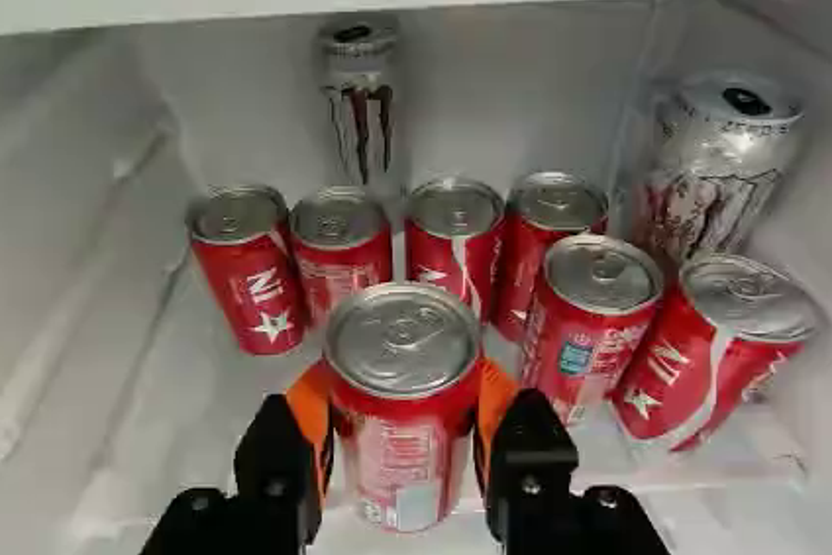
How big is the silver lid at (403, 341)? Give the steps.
True size ≈ 5.2 cm
Edges: (326, 341), (479, 341)
Apparent size = 479 - 326 = 153 px
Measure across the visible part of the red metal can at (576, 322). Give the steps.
True size ≈ 5.1 cm
Edges: (533, 301), (633, 351)
Apparent size = sqrt((633 - 533)^2 + (351 - 301)^2) = 112 px
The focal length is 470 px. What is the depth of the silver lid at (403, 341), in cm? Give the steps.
Depth = focal length * true size / apparent size = 470 * 5.2 / 153 = 16.0 cm
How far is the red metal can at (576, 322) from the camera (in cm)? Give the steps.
Depth = focal length * true size / apparent size = 470 * 5.1 / 112 = 21.4 cm
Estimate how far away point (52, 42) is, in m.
0.248
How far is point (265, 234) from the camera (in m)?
0.250
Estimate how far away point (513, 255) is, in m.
0.269
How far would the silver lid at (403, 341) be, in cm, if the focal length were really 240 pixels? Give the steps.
Depth = focal length * true size / apparent size = 240 * 5.2 / 153 = 8.2 cm
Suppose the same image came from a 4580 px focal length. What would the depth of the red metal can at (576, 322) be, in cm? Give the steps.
Depth = focal length * true size / apparent size = 4580 * 5.1 / 112 = 208.6 cm
